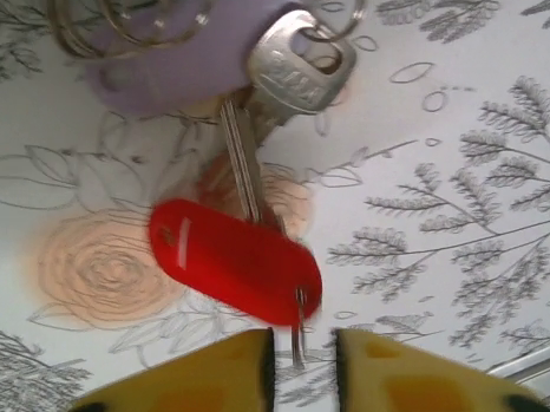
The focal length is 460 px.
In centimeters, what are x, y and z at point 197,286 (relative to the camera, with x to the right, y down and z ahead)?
(-1.8, 1.9, 11.1)

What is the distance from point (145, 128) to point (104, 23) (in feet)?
0.079

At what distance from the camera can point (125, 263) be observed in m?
0.126

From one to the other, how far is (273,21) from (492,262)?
0.111 meters

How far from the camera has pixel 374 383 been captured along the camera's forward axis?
69 mm

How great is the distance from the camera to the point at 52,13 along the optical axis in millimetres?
89

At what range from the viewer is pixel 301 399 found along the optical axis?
0.568ft

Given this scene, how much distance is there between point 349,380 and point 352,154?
2.55 inches

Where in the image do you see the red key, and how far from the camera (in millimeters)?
[234,257], 102 millimeters

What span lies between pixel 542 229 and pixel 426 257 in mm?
43

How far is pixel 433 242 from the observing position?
5.66 inches

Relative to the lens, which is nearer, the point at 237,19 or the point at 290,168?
the point at 237,19

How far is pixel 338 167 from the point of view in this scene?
0.122 meters

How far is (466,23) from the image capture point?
0.351 ft

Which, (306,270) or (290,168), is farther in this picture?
(290,168)

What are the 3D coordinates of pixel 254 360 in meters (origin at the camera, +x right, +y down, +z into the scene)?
(-0.003, 0.025, 0.077)

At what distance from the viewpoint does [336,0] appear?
99 mm
